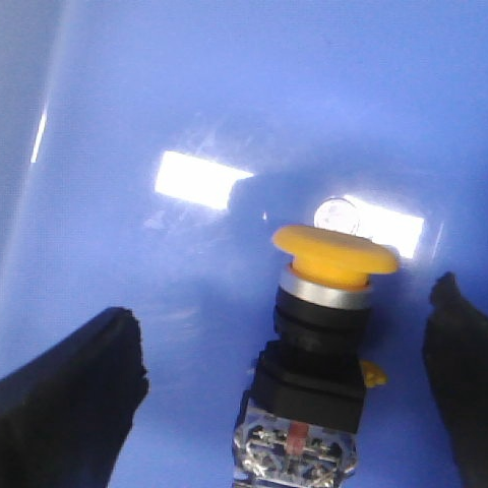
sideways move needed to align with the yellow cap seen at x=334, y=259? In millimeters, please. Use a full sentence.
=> The TCP must translate sideways to align with the yellow cap seen at x=334, y=259, by 15 millimeters to the right.
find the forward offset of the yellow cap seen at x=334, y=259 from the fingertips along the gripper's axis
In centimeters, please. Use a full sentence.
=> The fingertips would draw level with the yellow cap seen at x=334, y=259 after a forward move of 2.6 centimeters.
